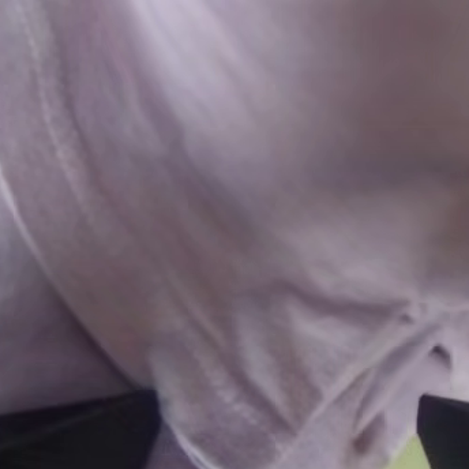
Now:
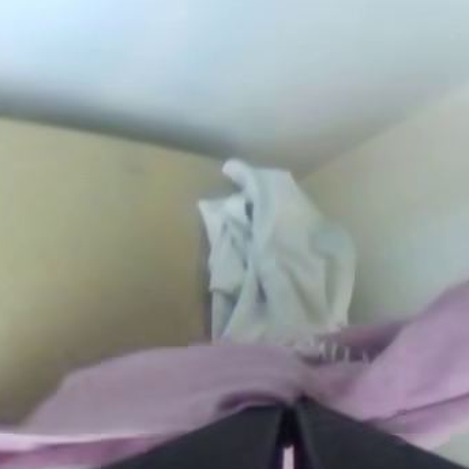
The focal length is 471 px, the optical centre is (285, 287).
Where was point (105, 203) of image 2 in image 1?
out of view
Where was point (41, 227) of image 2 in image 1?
out of view
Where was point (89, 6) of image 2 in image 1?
out of view
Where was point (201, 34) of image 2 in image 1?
out of view
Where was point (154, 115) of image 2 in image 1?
out of view
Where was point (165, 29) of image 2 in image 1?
out of view
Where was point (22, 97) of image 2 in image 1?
out of view
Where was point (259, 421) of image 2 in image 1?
on the gripper
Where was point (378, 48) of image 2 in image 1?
out of view
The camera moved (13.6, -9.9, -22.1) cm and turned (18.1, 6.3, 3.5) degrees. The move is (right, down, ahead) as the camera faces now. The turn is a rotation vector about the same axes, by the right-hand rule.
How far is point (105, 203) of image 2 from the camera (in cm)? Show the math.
Match in image 1: out of view, so can't triangulate
Depth by eye ≈ 46.4 cm
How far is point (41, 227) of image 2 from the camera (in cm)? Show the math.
Match in image 1: out of view, so can't triangulate
Depth by eye ≈ 39.3 cm
